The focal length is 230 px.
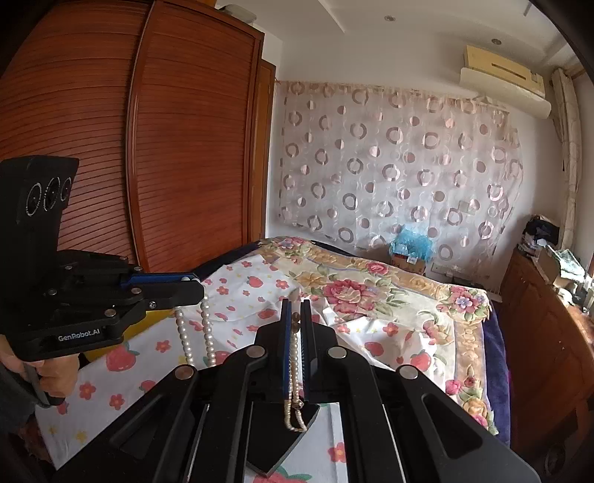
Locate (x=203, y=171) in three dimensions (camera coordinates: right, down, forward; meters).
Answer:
(-0.444, -0.380, 0.993)

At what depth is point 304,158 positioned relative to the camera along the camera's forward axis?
2.025m

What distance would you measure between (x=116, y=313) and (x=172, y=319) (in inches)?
16.98

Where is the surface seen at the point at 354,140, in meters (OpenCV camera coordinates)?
(0.499, -0.941, 1.751)

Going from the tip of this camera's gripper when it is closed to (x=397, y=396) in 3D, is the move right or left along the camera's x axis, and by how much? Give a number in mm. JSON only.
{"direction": "right", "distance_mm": 34}

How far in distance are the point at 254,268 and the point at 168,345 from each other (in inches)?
29.81

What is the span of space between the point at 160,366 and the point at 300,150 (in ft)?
6.754

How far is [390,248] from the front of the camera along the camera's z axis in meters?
1.789

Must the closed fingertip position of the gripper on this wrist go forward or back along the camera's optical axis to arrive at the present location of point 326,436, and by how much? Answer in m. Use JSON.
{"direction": "forward", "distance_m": 0.127}

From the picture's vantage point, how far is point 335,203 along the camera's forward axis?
203.4 centimetres

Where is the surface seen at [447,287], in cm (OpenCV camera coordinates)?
(86.8, 21.0, 108.6)

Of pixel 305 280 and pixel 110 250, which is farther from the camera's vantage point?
pixel 305 280

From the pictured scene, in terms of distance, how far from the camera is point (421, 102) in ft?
4.428

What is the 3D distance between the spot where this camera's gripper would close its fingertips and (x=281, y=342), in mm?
45

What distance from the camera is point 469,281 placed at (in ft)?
5.015

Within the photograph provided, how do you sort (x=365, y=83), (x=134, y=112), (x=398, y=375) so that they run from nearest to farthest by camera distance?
(x=398, y=375) → (x=134, y=112) → (x=365, y=83)

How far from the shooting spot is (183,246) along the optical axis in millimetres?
1012

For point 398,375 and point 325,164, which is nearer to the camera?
point 398,375

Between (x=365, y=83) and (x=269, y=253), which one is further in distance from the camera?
(x=365, y=83)

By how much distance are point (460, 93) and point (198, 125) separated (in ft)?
6.371

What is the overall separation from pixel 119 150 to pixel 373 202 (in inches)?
72.18

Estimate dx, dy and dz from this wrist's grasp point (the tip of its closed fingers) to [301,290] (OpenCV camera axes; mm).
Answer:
(24, 152, 935)

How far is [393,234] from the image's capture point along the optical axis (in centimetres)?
188.0

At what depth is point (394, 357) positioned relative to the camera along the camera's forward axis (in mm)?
706

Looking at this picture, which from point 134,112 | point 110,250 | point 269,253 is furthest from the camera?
point 269,253

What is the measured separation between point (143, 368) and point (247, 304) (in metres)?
0.586

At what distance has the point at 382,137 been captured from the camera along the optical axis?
1.630 meters
